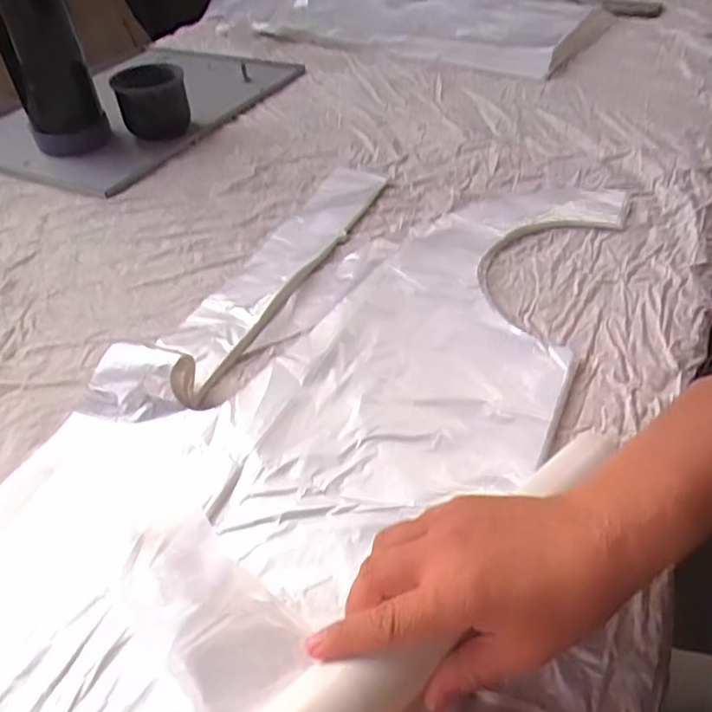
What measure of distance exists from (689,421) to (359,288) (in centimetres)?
29.1

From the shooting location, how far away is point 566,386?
0.433 metres

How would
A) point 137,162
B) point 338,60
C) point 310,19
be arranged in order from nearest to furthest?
point 137,162
point 338,60
point 310,19

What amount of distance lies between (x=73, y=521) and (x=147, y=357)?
0.122m

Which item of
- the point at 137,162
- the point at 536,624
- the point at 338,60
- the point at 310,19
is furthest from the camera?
the point at 310,19

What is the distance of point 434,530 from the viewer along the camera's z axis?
0.290m

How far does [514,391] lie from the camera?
43.0 centimetres

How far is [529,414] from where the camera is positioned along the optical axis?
41.5cm

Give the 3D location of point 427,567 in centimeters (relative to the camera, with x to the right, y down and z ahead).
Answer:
(3.2, 9.4, 27.5)

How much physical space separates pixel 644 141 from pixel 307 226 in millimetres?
413

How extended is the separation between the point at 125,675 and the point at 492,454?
0.777ft

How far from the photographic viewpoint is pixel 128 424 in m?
0.430

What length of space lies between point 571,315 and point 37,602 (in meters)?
0.417

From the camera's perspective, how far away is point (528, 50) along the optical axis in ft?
3.050

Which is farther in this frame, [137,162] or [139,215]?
[137,162]

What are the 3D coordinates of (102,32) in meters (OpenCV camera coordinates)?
(-0.598, -0.764, 1.469)

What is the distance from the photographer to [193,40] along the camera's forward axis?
3.713 ft

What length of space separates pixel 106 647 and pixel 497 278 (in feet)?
1.316

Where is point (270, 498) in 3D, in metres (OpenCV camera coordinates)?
(-0.052, 0.087, 0.381)

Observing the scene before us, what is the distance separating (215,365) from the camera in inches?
18.64

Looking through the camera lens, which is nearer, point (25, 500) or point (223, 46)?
point (25, 500)

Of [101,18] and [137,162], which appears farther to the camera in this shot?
[101,18]

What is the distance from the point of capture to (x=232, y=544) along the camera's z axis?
36.0cm
